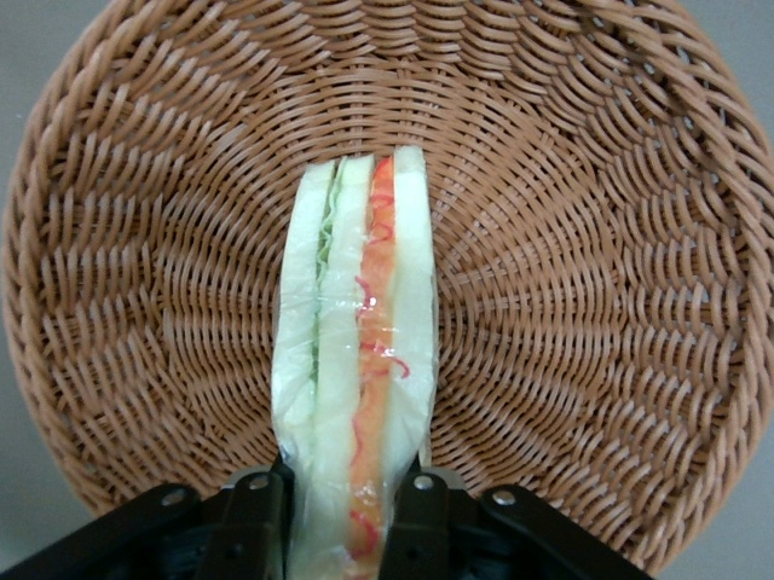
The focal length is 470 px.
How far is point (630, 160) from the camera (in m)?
0.180
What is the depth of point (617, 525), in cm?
19.2
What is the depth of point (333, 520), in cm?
12.1
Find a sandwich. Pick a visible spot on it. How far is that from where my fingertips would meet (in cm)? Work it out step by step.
Where the fingertips would meet: at (355, 446), depth: about 16.3 cm
Sandwich: at (357, 340), depth: about 13.8 cm
Forward = object depth - fingertip depth = 13.8 - 16.3 = -2.5 cm
Right of the fingertips: about 0.2 cm
Down from the fingertips: about -3.9 cm
Distance = sqrt(forward^2 + right^2 + down^2) = sqrt((-2.5)^2 + 0.2^2 + (-3.9)^2) = 4.6 cm
